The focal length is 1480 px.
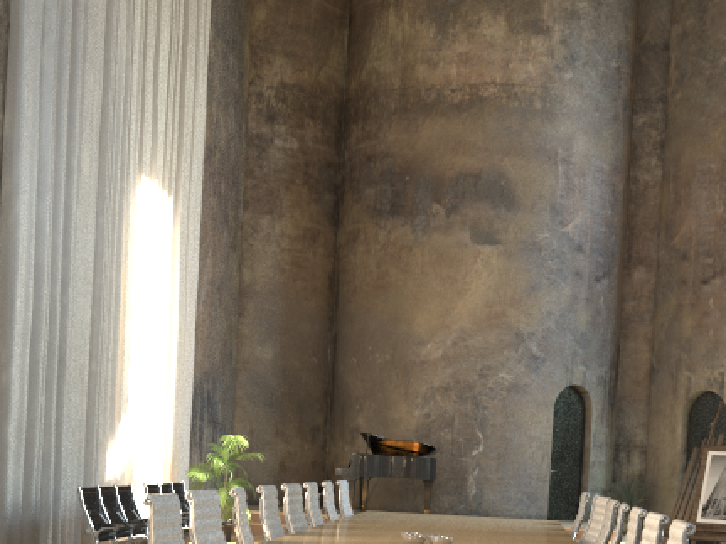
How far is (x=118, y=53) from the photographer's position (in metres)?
16.8

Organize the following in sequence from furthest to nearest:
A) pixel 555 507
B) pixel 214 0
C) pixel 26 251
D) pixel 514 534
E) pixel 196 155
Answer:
pixel 555 507 > pixel 214 0 > pixel 196 155 > pixel 26 251 > pixel 514 534

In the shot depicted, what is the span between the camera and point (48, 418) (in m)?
14.3

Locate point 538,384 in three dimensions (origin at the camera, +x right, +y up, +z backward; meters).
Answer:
(2.88, -1.86, -24.48)

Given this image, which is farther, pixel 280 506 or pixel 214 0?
pixel 280 506

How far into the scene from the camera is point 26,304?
13698mm

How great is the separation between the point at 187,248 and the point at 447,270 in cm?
571

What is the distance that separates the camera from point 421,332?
24.6m

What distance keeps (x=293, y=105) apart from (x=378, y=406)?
5329mm

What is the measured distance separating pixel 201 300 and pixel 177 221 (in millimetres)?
2685

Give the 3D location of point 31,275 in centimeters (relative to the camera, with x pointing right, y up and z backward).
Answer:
(-306, -4, -1378)

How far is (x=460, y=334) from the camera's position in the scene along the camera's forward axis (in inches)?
963

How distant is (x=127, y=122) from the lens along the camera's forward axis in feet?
56.1

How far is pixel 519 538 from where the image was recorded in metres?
8.87

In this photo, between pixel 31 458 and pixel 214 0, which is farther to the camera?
pixel 214 0

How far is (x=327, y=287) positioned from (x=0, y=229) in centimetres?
1314

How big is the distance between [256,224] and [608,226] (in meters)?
5.95

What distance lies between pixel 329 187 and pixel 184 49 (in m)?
6.94

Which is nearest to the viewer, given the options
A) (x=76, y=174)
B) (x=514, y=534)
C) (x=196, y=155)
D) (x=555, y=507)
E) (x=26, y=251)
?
(x=514, y=534)

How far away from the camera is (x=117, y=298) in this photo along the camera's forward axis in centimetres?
1680

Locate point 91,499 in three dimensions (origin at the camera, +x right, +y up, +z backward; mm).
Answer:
(-2462, -2043, -13252)

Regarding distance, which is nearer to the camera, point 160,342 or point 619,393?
point 160,342

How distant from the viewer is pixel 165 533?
17.7 feet
